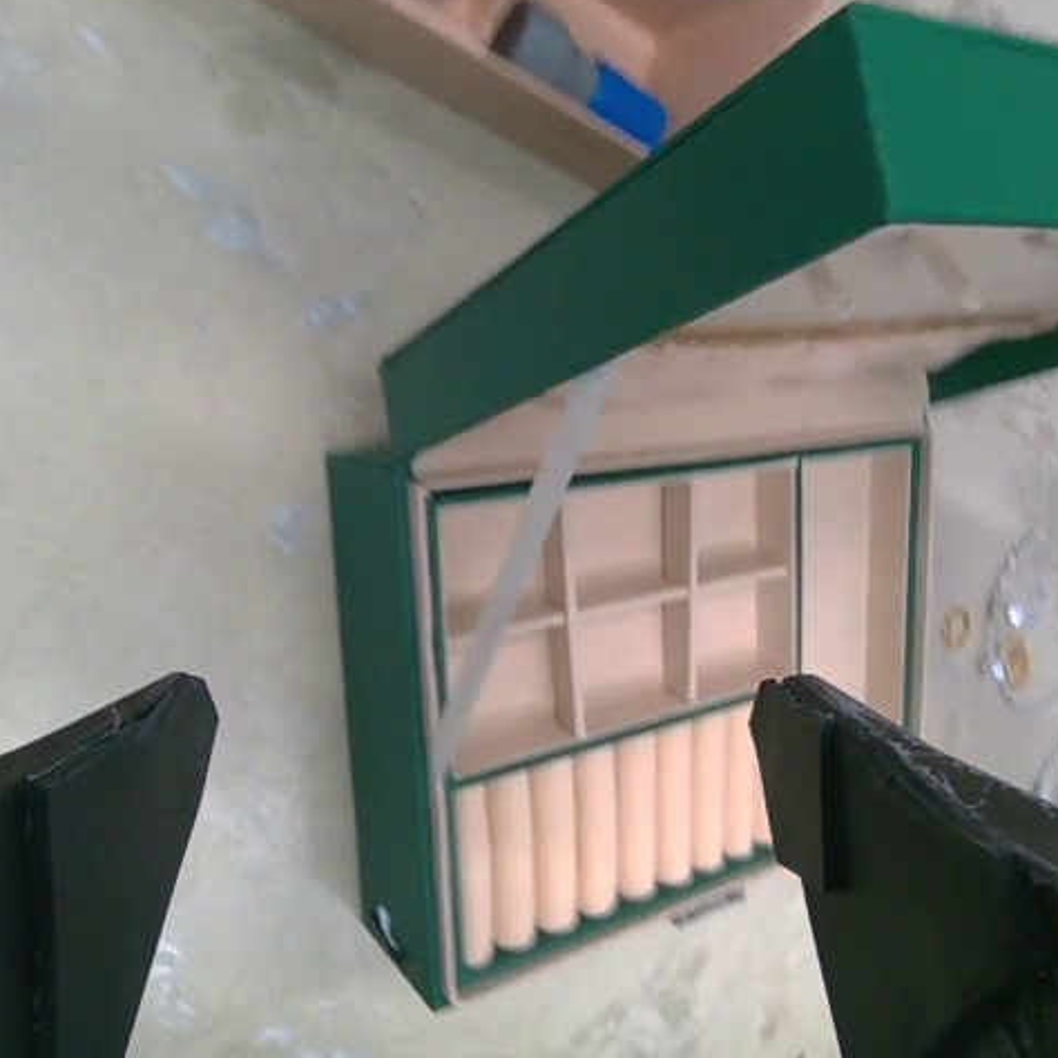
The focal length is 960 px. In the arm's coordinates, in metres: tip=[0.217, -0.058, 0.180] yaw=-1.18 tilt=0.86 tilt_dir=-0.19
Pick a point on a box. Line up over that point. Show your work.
Box: at (963, 208)
Going straight down, the gripper lands at: (207, 539)
Gap right in the image ≈ 0.049 m
Gap up in the image ≈ 0.072 m
Image right, in the arm's axes = (cos(yaw), sin(yaw)) = (cos(-1.18), sin(-1.18)) = (0.381, -0.925)
Image up, in the arm's axes = (-sin(yaw), cos(yaw)) = (0.925, 0.381)
Move = gap right × image right + gap up × image up = 0.049 × (0.381, -0.925) + 0.072 × (0.925, 0.381) = (0.085, -0.018) m
New position = tip + move = (0.217, -0.058) + (0.085, -0.018) = (0.302, -0.076) m
Distance to move = √(0.085² + (-0.018)²) = 0.087 m
Lined up already (within 0.02 m)? 0.087 ≥ 0.02, so no
